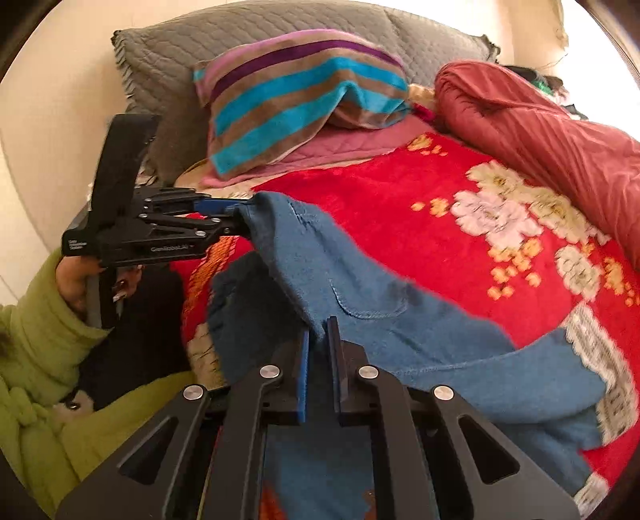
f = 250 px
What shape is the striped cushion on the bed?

Roughly rectangular with rounded edges

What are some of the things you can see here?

A bed, pillows, blankets, a blue garment, grippers and a person's arm

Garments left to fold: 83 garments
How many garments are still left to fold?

There are 83 garments left to fold.

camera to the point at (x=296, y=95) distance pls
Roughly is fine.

Close to 45 cm.

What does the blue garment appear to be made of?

Denim-like fabric

